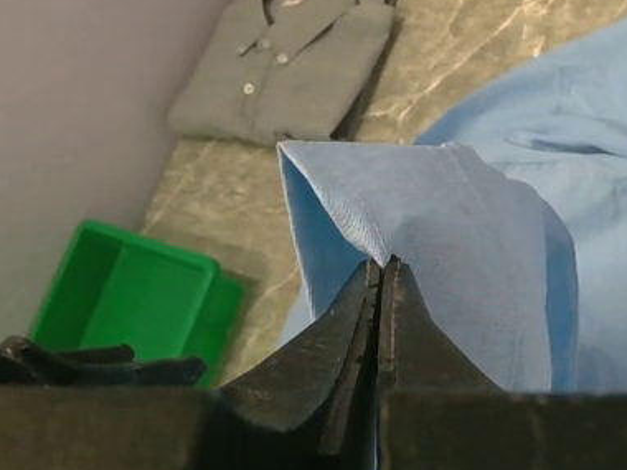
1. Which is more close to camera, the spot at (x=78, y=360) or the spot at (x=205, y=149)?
Out of the spot at (x=78, y=360) and the spot at (x=205, y=149), closest to the camera is the spot at (x=78, y=360).
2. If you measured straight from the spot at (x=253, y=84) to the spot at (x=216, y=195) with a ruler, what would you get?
The segment joining the spot at (x=253, y=84) and the spot at (x=216, y=195) has a length of 13.4 cm.
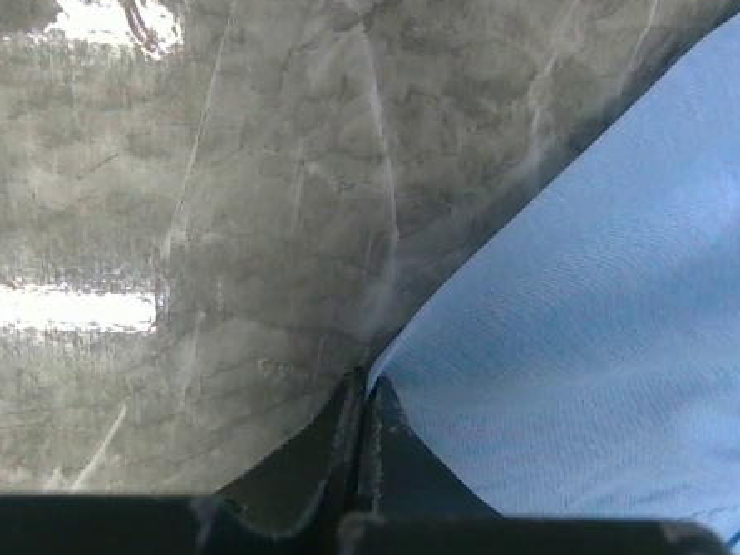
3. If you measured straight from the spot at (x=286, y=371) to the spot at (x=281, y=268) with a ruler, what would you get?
The segment joining the spot at (x=286, y=371) and the spot at (x=281, y=268) has a length of 2.5 cm.
